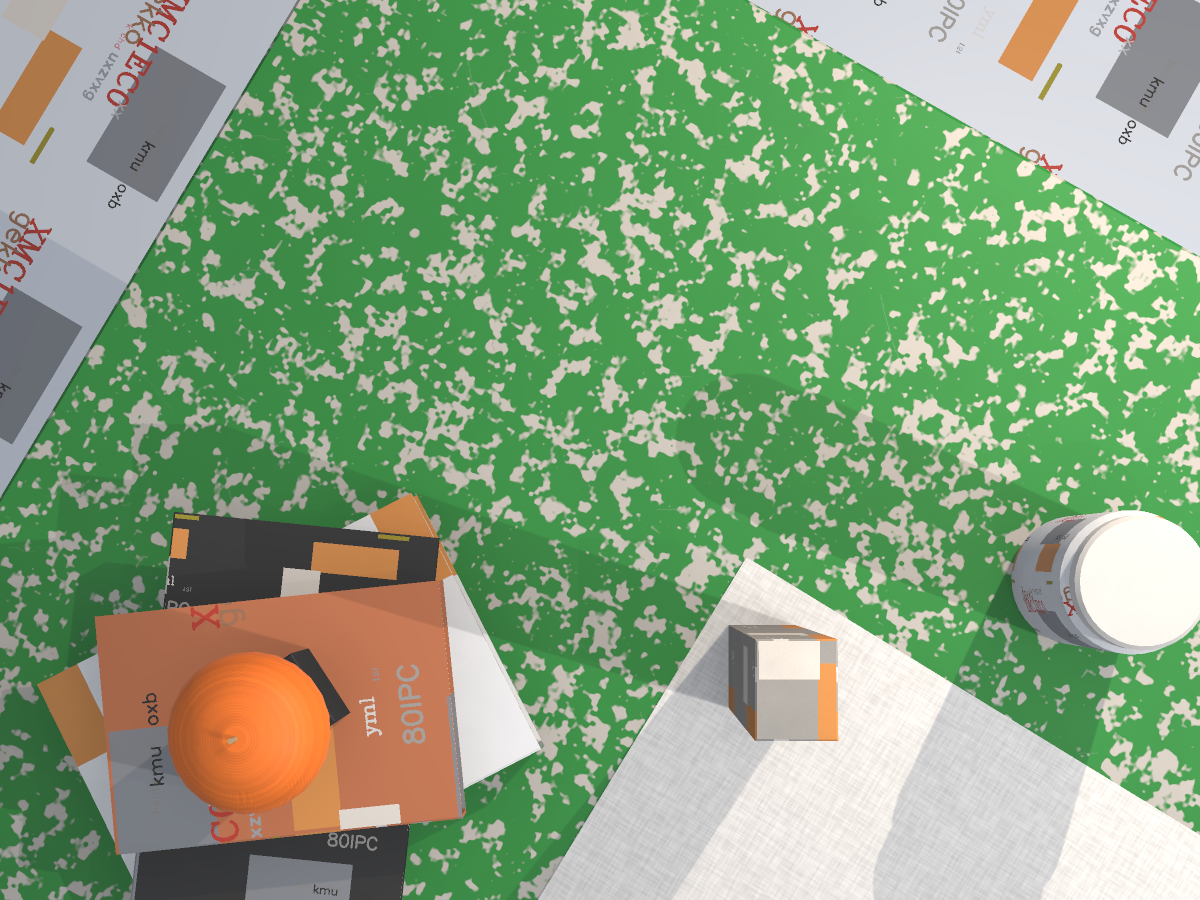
Need depth of the jar located at (1109, 581) from the camera.
A: 40.2 centimetres
B: 59.7 centimetres
C: 27.1 centimetres
D: 88.6 centimetres
D
From the camera, how far is the box located at (783, 682)?
A: 82.8 centimetres
B: 118.5 centimetres
A
does the book located at (369, 745) sit further than 200 centimetres away from the lens
A: No
B: Yes
A
